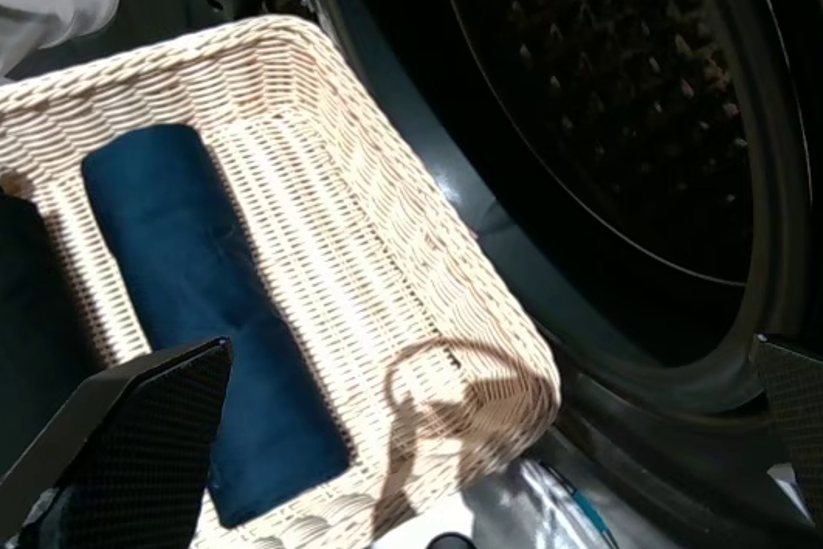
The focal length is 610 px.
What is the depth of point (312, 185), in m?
0.432
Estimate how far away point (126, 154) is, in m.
0.372
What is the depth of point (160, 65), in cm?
37.2
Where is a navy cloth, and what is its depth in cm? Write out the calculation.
Location: (203, 309)
Edge pixels: (137, 131), (289, 498)
Apparent span = √((289 - 137)² + (498 - 131)²) = 397 px
True span ≈ 24.4 cm
Depth = focal length · true span / apparent span = 610 · 24.4 / 397 = 37.5 cm
